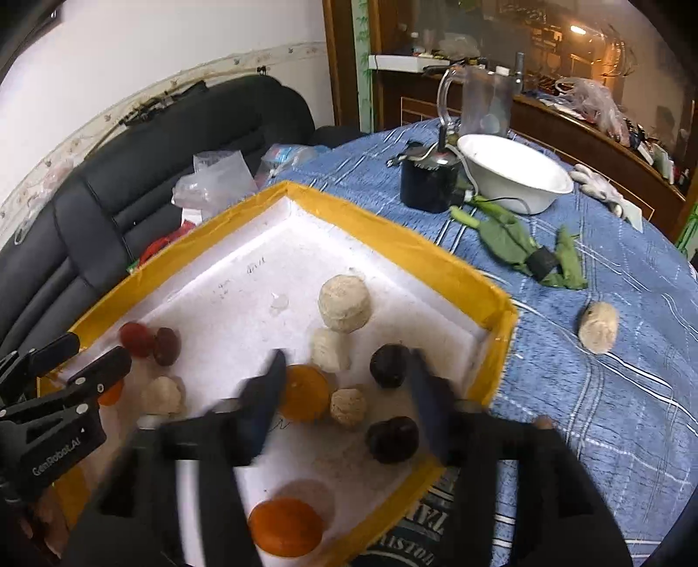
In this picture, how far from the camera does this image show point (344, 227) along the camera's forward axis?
203mm

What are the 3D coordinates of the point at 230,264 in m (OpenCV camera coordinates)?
(-0.096, -0.019, 0.211)

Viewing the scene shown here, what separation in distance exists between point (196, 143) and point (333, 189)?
0.714m

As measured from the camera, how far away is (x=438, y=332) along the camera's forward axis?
6.37 inches

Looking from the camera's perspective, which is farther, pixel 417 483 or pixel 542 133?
pixel 542 133

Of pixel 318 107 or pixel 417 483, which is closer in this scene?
pixel 417 483

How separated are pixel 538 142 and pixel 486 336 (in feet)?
2.333

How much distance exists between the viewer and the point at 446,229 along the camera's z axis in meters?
0.221

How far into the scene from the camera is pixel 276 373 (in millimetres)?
98

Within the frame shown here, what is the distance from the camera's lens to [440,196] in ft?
0.743

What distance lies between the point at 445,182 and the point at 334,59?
3.506 feet

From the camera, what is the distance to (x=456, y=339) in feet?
0.517

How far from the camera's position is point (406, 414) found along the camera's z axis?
13.2cm

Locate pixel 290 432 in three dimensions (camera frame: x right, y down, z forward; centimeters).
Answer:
(-3.0, 7.8, 12.8)

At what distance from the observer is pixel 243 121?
2.480ft

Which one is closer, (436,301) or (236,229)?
(436,301)

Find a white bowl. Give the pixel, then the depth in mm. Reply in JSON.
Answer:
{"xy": [515, 172], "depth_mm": 262}

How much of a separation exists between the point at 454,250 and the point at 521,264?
5.7 cm

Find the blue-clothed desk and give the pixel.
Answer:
(588, 414)

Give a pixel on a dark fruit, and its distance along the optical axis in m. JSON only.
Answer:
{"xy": [392, 438], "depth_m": 0.110}
